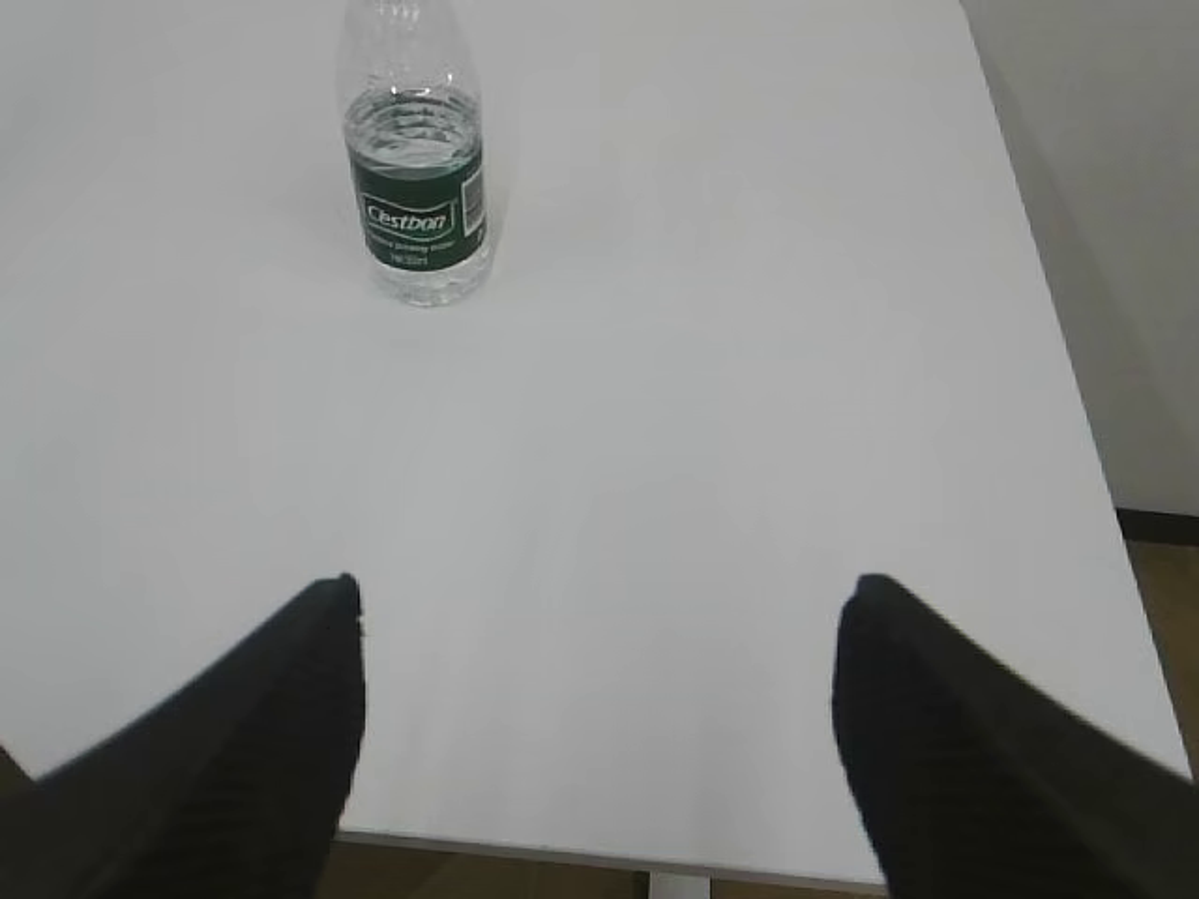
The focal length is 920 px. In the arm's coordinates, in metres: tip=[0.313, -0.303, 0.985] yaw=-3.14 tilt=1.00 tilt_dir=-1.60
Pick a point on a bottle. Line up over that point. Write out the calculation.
Bottle: pixel (416, 158)
Where the gripper would land: (553, 855)
Offset right in the picture ≈ -0.062 m
Offset up in the picture ≈ 0.257 m
Picture right, in the arm's axes = (cos(yaw), sin(yaw)) = (cos(-3.14), sin(-3.14)) = (-1.000, -0.002)
Picture up, in the arm's axes = (-sin(yaw), cos(yaw)) = (0.002, -1.000)
Move = offset right * picture right + offset up * picture up = -0.062 * (-1.000, -0.002) + 0.257 * (0.002, -1.000) = (0.063, -0.257) m
Goal = tip + move = (0.313, -0.303) + (0.063, -0.257) = (0.376, -0.560) m
Length of the move = sqrt(0.063^2 + (-0.257)^2) = 0.265 m
Lined up already (within 0.02 m)? 0.265 >= 0.02, so no
